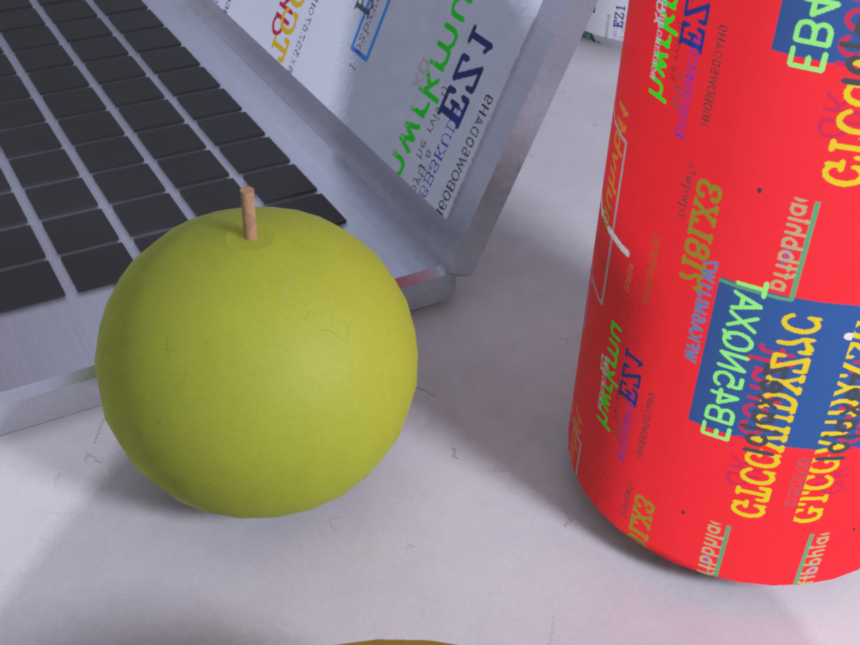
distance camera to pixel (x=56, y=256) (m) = 0.287
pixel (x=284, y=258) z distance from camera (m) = 0.206
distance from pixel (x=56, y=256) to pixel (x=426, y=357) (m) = 0.099
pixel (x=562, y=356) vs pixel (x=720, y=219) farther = pixel (x=562, y=356)
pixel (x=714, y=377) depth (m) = 0.191
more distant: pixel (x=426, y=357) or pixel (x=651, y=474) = pixel (x=426, y=357)
